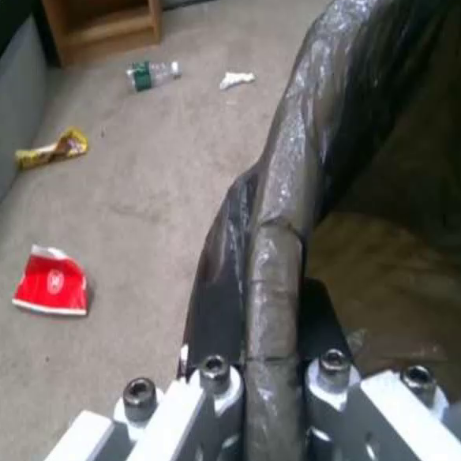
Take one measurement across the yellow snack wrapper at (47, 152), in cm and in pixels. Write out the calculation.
Actual size ≈ 19.7 cm
Opposite edges: (18, 166), (85, 136)
Size in the image = √((85 − 18)² + (166 − 136)²) = 73 px
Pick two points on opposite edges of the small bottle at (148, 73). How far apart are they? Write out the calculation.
Actual size ≈ 16.0 cm
Opposite edges: (130, 79), (178, 65)
Size in the image = √((178 − 130)² + (79 − 65)²) = 50 px
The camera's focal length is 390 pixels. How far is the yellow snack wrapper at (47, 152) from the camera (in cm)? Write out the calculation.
Distance = focal length × actual size ÷ size in the image = 390 × 19.7 ÷ 73 = 105.2 cm
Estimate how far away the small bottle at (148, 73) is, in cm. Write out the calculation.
Distance = focal length × actual size ÷ size in the image = 390 × 16.0 ÷ 50 = 124.8 cm
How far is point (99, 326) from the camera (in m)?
0.72
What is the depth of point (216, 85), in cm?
123.9
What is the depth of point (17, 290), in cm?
78.0
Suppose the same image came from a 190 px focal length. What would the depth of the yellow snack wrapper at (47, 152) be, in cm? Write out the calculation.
Distance = focal length × actual size ÷ size in the image = 190 × 19.7 ÷ 73 = 51.3 cm
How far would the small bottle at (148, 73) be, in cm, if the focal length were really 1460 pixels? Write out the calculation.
Distance = focal length × actual size ÷ size in the image = 1460 × 16.0 ÷ 50 = 467.2 cm
